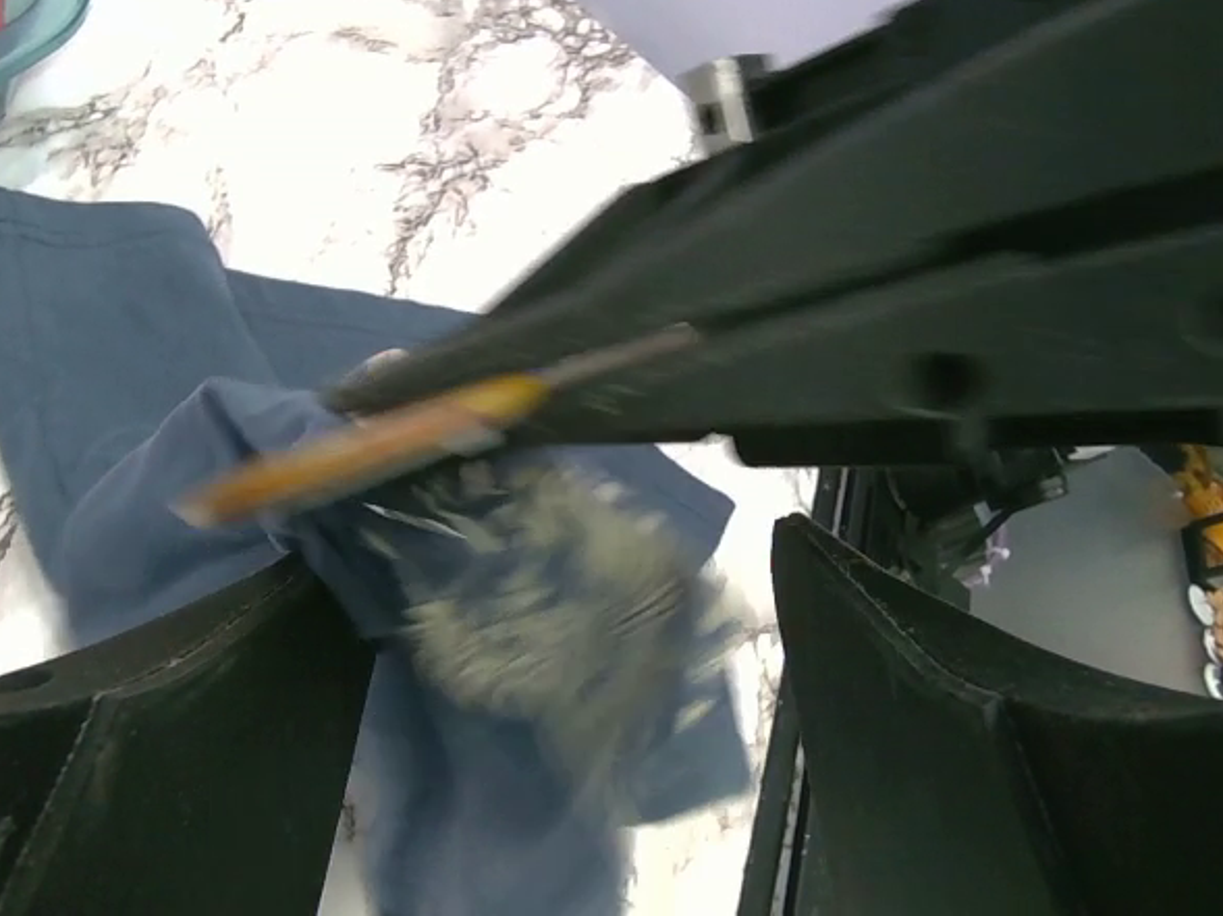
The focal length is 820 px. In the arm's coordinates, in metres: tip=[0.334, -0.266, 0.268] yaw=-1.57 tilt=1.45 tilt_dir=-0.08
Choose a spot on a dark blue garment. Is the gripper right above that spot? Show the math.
Dark blue garment: at (140, 364)
Where the gripper would land: (579, 529)
Error right in the image ≈ -0.093 m
Error up in the image ≈ 0.147 m
Image right, in the arm's axes = (cos(yaw), sin(yaw)) = (cos(-1.57), sin(-1.57)) = (0.001, -1.000)
Image up, in the arm's axes = (-sin(yaw), cos(yaw)) = (1.000, 0.001)
Move = error right · image right + error up · image up = -0.093 · (0.001, -1.000) + 0.147 · (1.000, 0.001) = (0.147, 0.093) m
Goal = tip + move = (0.334, -0.266) + (0.147, 0.093) = (0.481, -0.173) m
Distance to move = √(0.147² + 0.093²) = 0.174 m
Lined up (within 0.02 m)? 0.174 ≥ 0.02, so no
